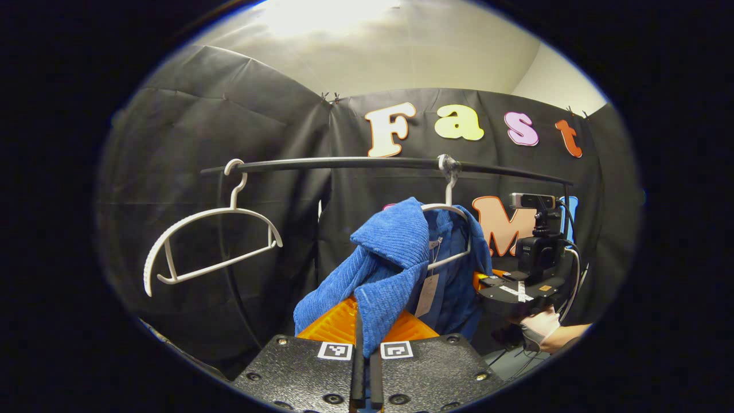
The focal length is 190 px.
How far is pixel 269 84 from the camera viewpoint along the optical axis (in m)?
0.507

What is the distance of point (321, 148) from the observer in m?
0.858

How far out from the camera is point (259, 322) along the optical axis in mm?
477

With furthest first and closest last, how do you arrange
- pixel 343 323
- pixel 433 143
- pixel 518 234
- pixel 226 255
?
1. pixel 433 143
2. pixel 518 234
3. pixel 226 255
4. pixel 343 323

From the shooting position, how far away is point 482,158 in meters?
0.609

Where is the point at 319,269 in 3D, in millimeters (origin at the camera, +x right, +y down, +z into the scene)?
(-239, 340, 847)

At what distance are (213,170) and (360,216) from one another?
0.641 metres

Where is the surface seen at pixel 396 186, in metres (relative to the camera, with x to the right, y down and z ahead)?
(0.123, -0.110, 0.755)

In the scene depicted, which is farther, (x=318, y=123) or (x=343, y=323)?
(x=318, y=123)

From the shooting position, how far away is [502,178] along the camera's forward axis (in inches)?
22.13

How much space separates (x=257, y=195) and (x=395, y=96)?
2.784ft

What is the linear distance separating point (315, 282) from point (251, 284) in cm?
38.1

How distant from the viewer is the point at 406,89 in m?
0.765

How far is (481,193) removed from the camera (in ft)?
1.960

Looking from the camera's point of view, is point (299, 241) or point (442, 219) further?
point (299, 241)

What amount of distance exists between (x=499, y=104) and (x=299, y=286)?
135.5cm

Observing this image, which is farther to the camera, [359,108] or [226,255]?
[359,108]

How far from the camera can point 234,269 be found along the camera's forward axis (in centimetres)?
42.8

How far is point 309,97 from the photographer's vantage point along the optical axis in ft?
2.491

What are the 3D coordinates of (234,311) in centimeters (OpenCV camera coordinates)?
(-43.2, 37.8, 38.9)

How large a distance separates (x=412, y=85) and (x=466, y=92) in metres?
0.411

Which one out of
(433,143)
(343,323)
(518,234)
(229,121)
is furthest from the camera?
(433,143)

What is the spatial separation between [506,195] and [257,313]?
1.056 m
